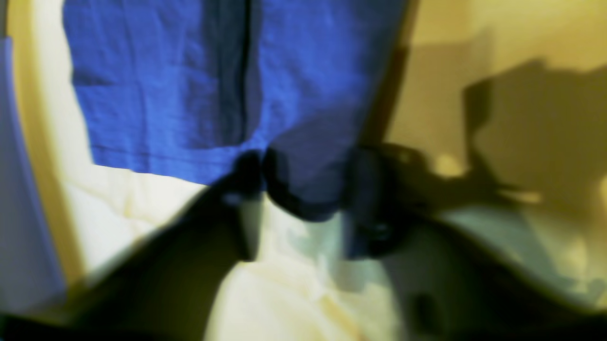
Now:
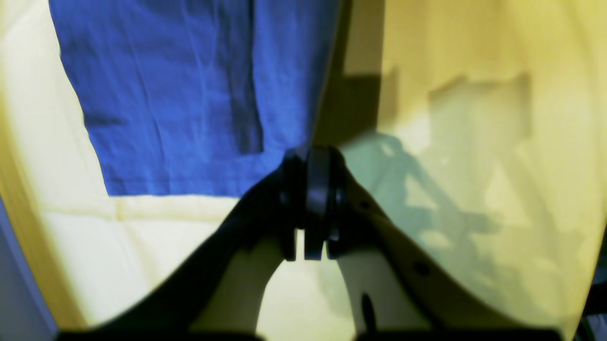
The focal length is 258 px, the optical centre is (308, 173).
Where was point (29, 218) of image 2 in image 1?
[52, 180]
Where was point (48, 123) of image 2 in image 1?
[67, 94]
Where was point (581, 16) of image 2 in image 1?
out of view
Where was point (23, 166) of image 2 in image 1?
[48, 130]
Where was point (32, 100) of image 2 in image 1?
[54, 66]
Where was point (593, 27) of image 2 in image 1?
out of view
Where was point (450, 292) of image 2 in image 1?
on the gripper
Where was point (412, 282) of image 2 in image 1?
on the gripper
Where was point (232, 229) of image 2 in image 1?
on the gripper
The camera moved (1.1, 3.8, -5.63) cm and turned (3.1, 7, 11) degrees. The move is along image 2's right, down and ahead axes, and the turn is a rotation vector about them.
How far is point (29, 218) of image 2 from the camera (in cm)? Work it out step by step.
In image 1: (52, 180)
Lens distortion: too large to triangulate
Depth ≈ 37.5 cm
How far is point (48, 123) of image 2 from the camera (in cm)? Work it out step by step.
In image 1: (67, 94)
Lens distortion: small
Corrected for the turn = (67, 94) rotated by (-3.1, -7, -11) degrees = (-8, 155)
Shift in x = -8 - 48 = -56 px
Pixels from centre = -8 - 308 = -316 px
Depth = (focal length × move right - pixels from centre × move ahead) / shift = (258 × 1.1 - (-316) × (-5.63)) / (-56) = (283.8 - 1779.08) / (-56) = -1495.28 / (-56) = 26.7 cm
